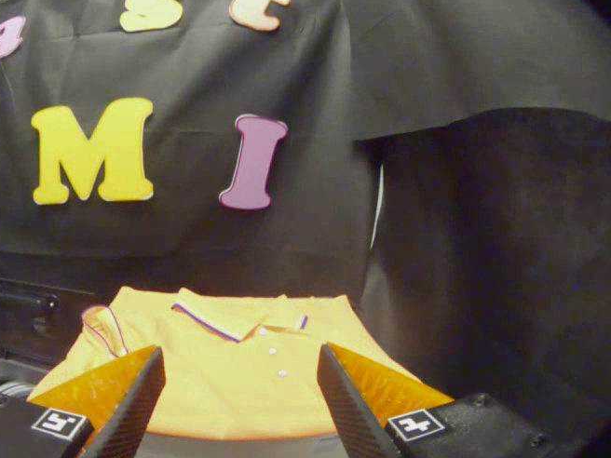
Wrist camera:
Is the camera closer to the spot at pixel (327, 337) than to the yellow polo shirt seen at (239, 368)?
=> no
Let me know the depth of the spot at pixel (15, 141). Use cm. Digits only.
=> 50.4
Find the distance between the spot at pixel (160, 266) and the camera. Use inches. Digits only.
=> 30.6
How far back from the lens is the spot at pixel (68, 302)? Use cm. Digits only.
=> 40.7
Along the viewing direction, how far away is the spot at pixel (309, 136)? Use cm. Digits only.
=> 83.9
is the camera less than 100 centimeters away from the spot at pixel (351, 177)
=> yes
